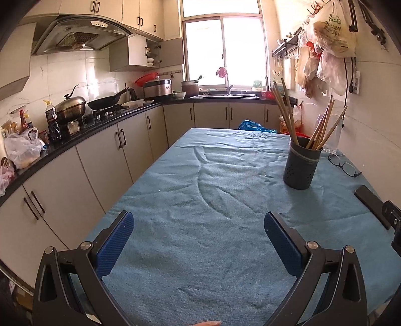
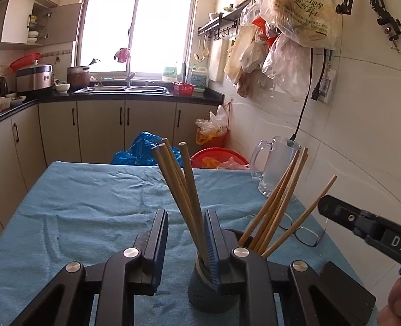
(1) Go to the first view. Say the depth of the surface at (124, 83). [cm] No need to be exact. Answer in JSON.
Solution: {"estimate_cm": 158}
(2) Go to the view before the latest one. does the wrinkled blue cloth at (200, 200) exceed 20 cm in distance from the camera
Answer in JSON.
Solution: {"estimate": true}
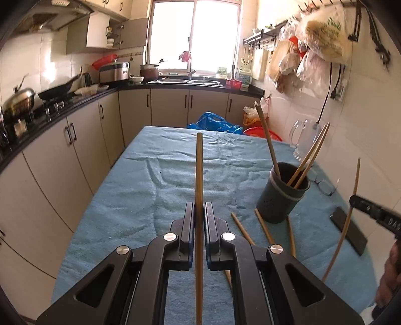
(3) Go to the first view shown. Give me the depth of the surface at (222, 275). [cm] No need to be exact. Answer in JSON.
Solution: {"estimate_cm": 16}
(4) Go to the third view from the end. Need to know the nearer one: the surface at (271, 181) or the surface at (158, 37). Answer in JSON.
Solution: {"estimate": "surface at (271, 181)"}
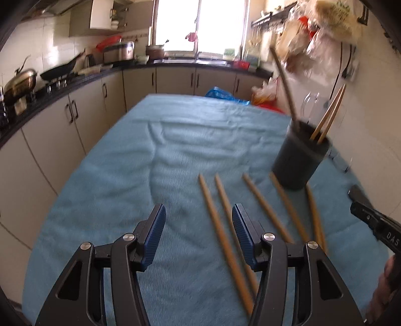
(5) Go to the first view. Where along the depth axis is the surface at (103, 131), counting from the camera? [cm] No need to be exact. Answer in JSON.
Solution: {"estimate_cm": 85}
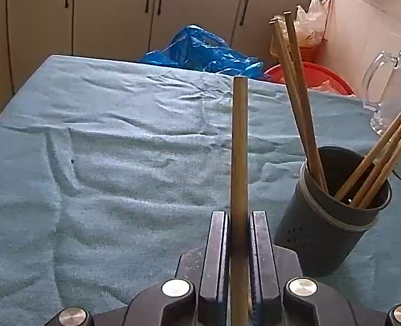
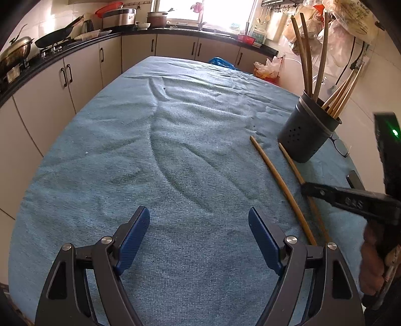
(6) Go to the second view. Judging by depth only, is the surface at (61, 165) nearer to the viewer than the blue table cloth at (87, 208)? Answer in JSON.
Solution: {"estimate": false}
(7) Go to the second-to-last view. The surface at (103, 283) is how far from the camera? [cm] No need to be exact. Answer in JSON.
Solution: {"estimate_cm": 26}
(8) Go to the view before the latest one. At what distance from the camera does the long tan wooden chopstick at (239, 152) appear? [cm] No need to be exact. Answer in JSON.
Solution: {"estimate_cm": 13}
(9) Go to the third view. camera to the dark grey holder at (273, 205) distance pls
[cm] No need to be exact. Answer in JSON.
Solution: {"estimate_cm": 25}
